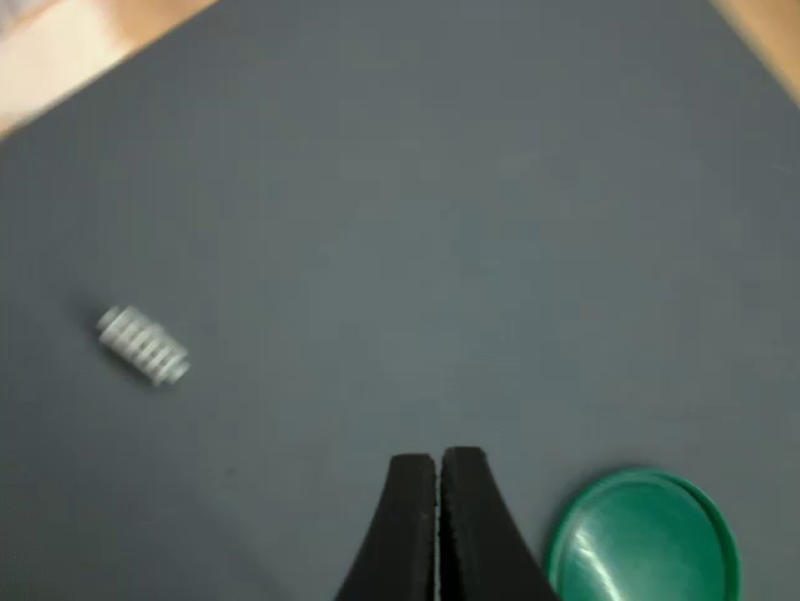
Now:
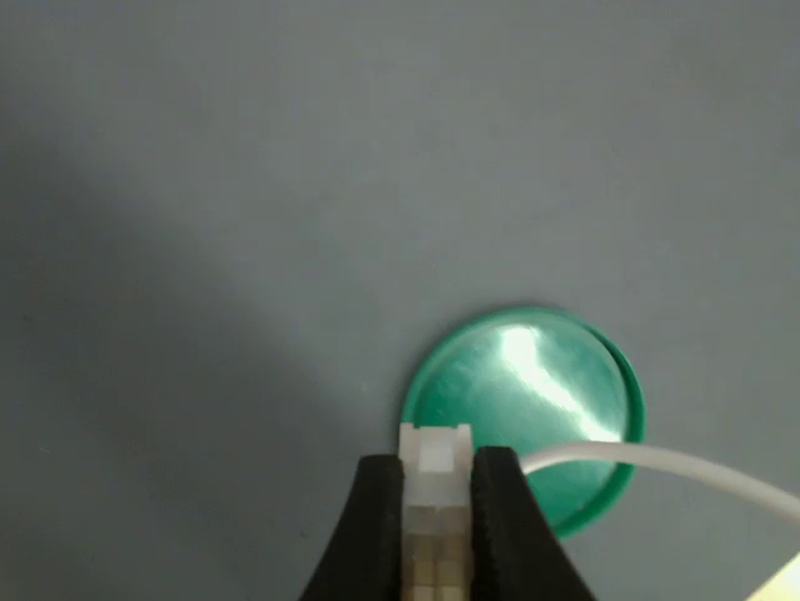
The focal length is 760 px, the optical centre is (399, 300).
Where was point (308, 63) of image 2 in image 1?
[456, 241]
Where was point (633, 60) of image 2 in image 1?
[691, 247]
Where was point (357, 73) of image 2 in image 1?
[493, 250]
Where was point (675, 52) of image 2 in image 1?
[719, 242]
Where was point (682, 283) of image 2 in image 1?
[750, 422]
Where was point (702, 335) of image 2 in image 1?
[772, 466]
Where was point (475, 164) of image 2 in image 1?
[585, 322]
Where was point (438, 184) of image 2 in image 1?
[558, 337]
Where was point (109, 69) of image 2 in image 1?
[304, 242]
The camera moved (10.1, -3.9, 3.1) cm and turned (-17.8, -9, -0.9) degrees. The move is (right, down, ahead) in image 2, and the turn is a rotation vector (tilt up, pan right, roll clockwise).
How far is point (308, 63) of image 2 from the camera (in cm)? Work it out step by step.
In image 1: (456, 241)
Lens distortion: small
Corrected for the turn = (456, 241) rotated by (17.8, 9, 0.9) degrees = (592, -14)
Disparity in x = 592 - 308 = 284 px
Pixels from centre = 592 - 399 = 193 px
Depth = (focal length * move right - pixels from centre * move ahead) / disparity = (760 * 10.1 - 193 * 3.1) / 284 = (7676 - 598.3) / 284 = 7077.7 / 284 = 24.9 cm
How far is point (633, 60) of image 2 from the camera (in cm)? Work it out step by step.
In image 1: (691, 247)
Lens distortion: small
Corrected for the turn = (691, 247) rotated by (17.8, 9, 0.9) degrees = (872, -13)
Disparity in x = 872 - 633 = 239 px
Pixels from centre = 872 - 399 = 473 px
Depth = (focal length * move right - pixels from centre * move ahead) / disparity = (760 * 10.1 - 473 * 3.1) / 239 = (7676 - 1466.3) / 239 = 6209.7 / 239 = 26.0 cm
